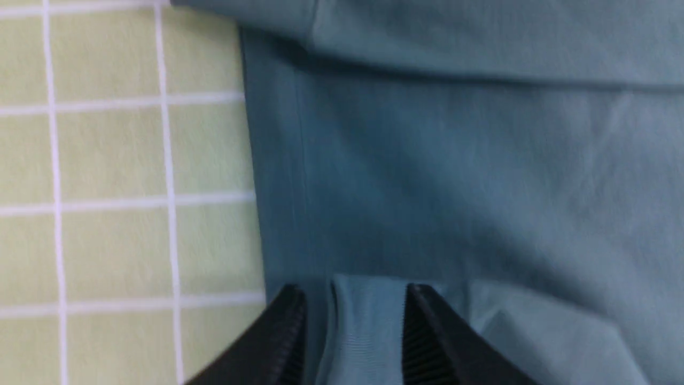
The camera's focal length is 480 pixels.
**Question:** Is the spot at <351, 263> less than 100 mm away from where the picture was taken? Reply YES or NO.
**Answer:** NO

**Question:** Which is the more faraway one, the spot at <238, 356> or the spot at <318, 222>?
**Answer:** the spot at <318, 222>

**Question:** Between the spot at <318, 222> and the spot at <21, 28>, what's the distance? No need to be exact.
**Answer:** 148 mm

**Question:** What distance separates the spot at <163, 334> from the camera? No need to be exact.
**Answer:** 194 mm

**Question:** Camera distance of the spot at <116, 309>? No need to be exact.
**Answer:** 195 mm

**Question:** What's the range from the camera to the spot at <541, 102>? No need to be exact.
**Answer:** 194 mm

